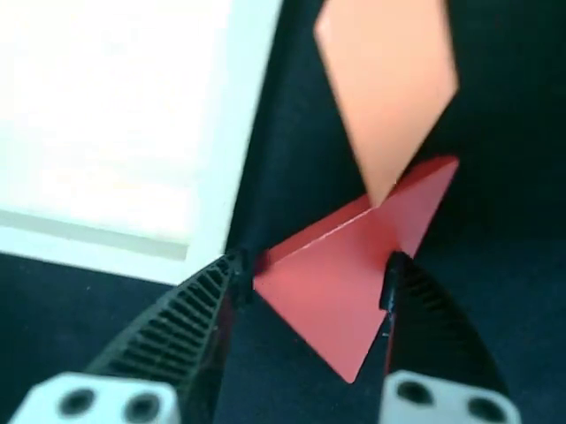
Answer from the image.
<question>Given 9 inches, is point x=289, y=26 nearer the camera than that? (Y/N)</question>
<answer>Y</answer>
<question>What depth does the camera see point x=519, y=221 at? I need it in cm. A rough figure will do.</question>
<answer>13 centimetres</answer>
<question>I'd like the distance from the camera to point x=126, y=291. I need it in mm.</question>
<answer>144 millimetres</answer>
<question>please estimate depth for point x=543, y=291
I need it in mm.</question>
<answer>143 millimetres</answer>
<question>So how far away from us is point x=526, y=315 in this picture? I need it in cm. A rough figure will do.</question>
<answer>15 centimetres</answer>
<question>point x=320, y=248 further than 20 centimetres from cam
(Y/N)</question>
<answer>N</answer>
